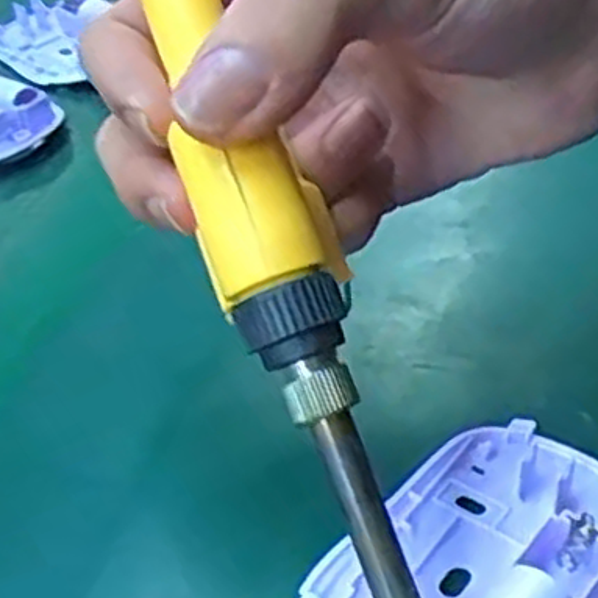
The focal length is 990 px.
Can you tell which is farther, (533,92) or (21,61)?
(21,61)

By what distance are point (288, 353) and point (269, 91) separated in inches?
1.77

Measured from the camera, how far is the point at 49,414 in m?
0.276

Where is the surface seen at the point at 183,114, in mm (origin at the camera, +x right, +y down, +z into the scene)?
(-19, -31, 169)

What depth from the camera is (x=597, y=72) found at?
0.230 m

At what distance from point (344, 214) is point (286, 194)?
0.047 meters

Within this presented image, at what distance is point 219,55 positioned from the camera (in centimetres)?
17.2

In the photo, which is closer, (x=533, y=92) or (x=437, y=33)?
(x=437, y=33)

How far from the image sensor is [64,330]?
1.010 ft

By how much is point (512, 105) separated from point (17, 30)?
12.17 inches

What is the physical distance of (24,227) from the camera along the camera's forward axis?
359mm

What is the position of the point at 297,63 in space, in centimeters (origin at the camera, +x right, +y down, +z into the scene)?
(0.0, -4.0, 17.2)

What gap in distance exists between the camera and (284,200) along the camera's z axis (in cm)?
17.6

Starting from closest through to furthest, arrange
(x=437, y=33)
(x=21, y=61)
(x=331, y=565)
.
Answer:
(x=437, y=33), (x=331, y=565), (x=21, y=61)

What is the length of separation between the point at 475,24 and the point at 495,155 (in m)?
0.047

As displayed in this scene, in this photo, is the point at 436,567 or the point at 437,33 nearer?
the point at 437,33

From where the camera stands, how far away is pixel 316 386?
174mm

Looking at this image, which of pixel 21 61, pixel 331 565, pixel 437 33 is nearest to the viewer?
pixel 437 33

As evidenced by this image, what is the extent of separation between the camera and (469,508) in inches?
9.20

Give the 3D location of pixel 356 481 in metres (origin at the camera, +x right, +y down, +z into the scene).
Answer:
(0.010, 0.033, 0.177)

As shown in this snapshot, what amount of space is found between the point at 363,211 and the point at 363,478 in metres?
0.069

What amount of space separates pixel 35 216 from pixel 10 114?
4.8 cm

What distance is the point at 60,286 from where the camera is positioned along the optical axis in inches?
12.94
